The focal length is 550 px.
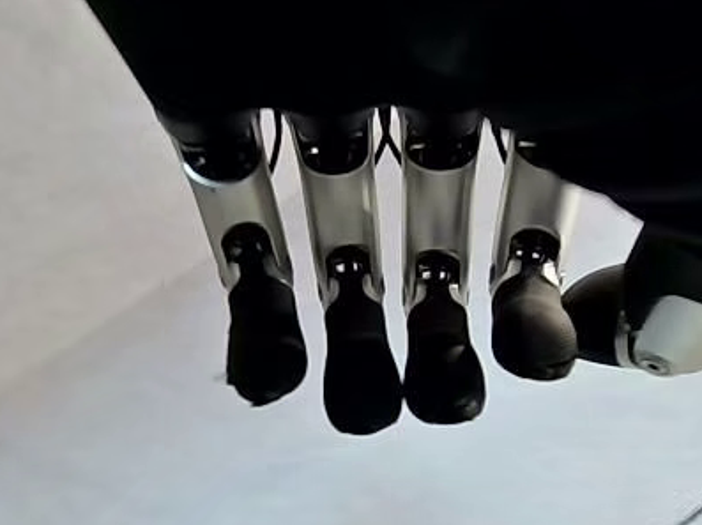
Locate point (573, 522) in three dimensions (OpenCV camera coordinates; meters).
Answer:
(0.297, 0.345, 0.672)

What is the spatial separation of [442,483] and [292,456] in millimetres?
241

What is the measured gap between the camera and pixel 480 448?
77.1 cm

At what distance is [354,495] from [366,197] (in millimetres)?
734

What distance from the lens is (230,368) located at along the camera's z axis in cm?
10.9

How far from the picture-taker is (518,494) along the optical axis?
2.345 feet

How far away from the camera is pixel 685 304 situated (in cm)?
8.8

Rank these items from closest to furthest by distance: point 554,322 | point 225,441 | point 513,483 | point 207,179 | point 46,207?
point 554,322
point 207,179
point 513,483
point 225,441
point 46,207

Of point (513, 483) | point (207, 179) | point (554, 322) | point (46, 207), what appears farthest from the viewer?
point (46, 207)

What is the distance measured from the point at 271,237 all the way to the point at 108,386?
1.01 m

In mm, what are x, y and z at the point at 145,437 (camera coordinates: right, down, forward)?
(-344, 297, 934)

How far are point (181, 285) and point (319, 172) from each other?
3.506ft

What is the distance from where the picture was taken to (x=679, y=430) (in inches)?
27.64

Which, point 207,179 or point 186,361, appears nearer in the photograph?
point 207,179

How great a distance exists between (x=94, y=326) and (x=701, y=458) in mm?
1076

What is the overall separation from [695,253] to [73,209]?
115.2 cm

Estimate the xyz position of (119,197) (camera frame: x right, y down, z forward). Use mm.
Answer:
(-426, -114, 1109)

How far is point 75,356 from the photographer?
43.02 inches

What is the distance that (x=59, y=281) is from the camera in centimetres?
114.9

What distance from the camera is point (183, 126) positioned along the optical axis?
0.295ft

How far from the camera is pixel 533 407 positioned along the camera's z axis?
0.79m

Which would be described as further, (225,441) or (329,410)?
(225,441)

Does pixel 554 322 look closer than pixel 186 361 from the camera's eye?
Yes
